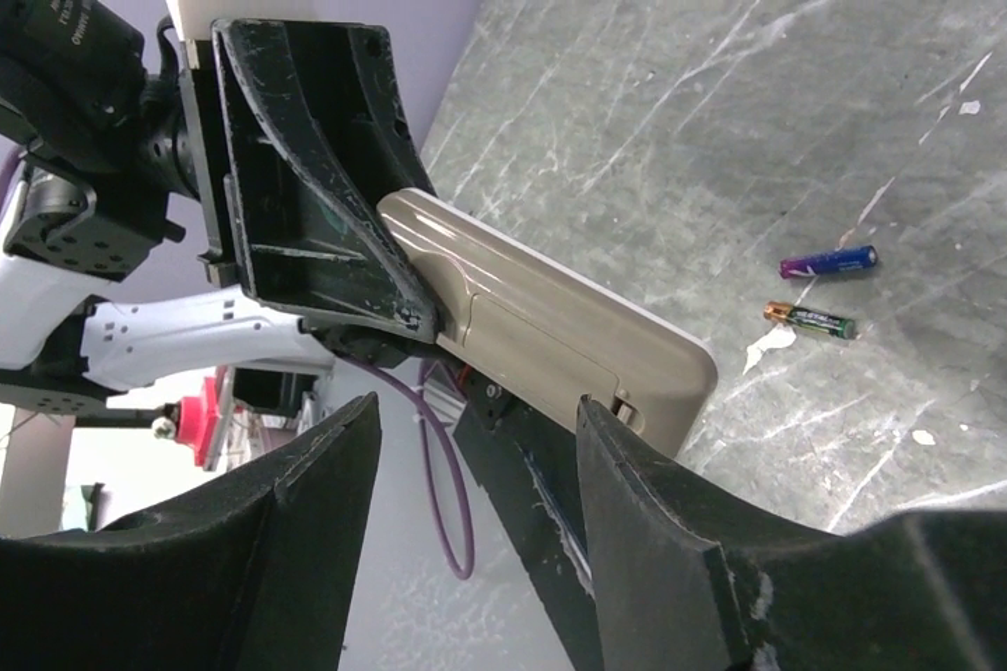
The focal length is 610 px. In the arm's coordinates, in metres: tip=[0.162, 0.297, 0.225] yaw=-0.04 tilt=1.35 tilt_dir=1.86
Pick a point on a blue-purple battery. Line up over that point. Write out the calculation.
Blue-purple battery: at (844, 259)
Where the gripper would land: (889, 459)
Error right in the picture ≈ 0.001 m
Error up in the picture ≈ 0.091 m
Picture right, in the arm's axes = (cos(yaw), sin(yaw)) = (cos(-0.04), sin(-0.04)) = (0.999, -0.040)
Picture up, in the arm's axes = (-sin(yaw), cos(yaw)) = (0.040, 0.999)
Move = error right × picture right + error up × picture up = 0.001 × (0.999, -0.040) + 0.091 × (0.040, 0.999) = (0.005, 0.091) m
New position = tip + move = (0.162, 0.297) + (0.005, 0.091) = (0.167, 0.388) m
Length of the move = √(0.005² + 0.091²) = 0.091 m
Lined up to begin with (within 0.02 m)? 0.091 ≥ 0.02, so no
